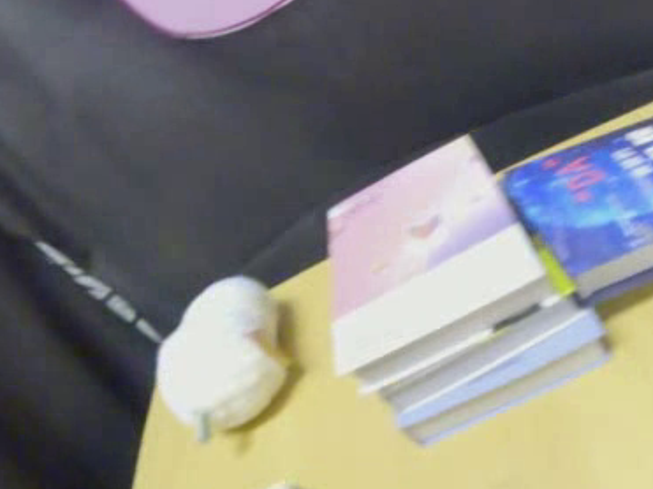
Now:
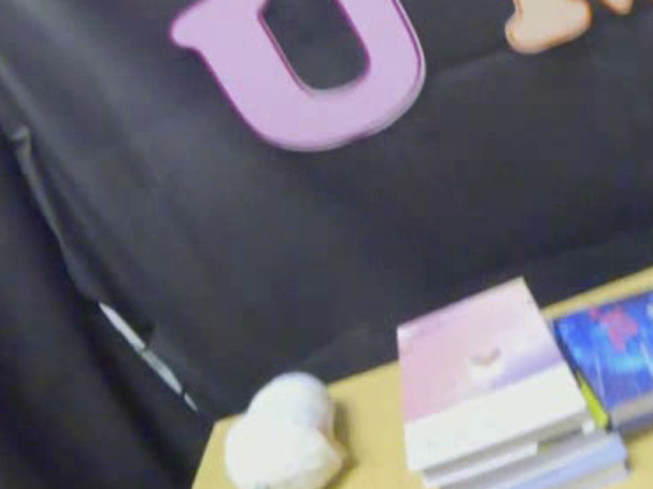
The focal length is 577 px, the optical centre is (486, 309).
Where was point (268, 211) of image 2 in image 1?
[184, 110]
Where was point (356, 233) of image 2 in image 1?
[282, 118]
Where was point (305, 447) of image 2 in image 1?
[241, 361]
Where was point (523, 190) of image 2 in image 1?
[462, 50]
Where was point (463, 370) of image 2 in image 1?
[399, 245]
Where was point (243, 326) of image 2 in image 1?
[179, 234]
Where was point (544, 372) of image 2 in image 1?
[493, 237]
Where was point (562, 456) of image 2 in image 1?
[523, 339]
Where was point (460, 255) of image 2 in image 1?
[400, 125]
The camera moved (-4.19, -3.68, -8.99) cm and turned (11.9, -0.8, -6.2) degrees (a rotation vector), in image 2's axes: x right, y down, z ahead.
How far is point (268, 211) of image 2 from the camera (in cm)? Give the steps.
In image 1: (184, 110)
Lens distortion: too large to triangulate
Estimated depth: about 79.6 cm
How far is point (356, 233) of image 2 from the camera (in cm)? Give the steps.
In image 1: (282, 118)
Lens distortion: too large to triangulate
Estimated depth: about 83.7 cm
